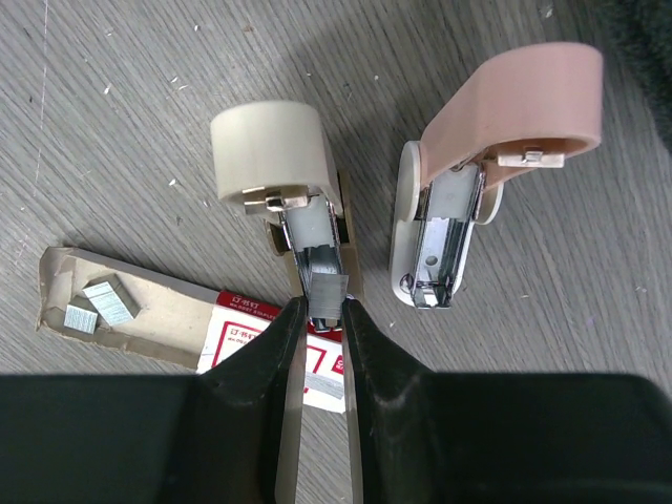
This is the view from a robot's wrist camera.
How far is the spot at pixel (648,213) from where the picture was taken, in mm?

I'd say 152mm.

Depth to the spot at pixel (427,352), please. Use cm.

That's 18.6cm.

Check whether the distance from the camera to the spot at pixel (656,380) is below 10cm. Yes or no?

No.

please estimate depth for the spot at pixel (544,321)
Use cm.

17.7cm, roughly.

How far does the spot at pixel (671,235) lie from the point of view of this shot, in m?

Depth: 0.157m.

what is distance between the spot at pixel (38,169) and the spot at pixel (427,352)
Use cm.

They're about 16.9cm apart.

